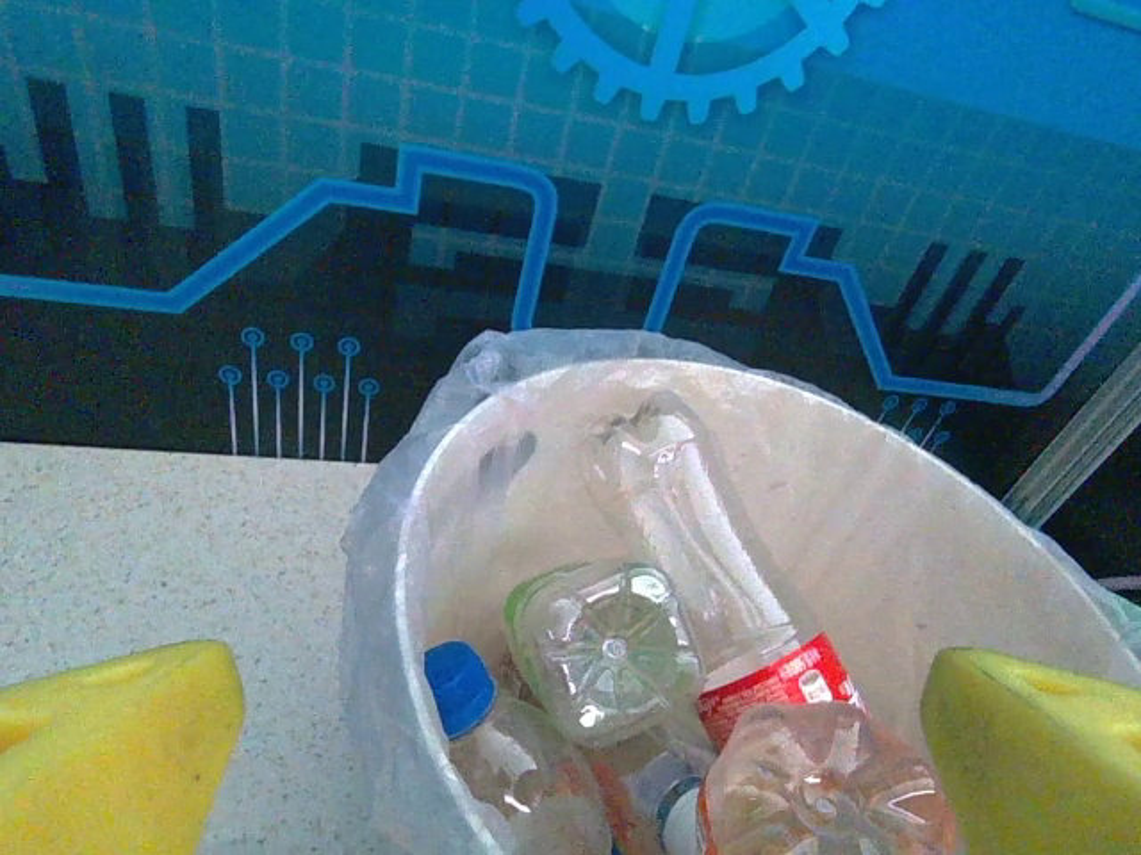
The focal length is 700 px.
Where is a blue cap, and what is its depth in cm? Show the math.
Location: (460, 684)
Edge pixels: (448, 644), (476, 726)
Apparent size = √((476 − 448)² + (726 − 644)²) = 87 px
Actual size ≈ 3.0 cm
Distance from the camera = focal length × actual size / apparent size = 700 × 3.0 / 87 = 24.1 cm
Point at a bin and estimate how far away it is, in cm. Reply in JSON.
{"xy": [913, 565], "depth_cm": 32.5}
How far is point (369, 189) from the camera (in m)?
0.49
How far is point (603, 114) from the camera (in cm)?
48.8
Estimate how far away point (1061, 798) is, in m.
0.07
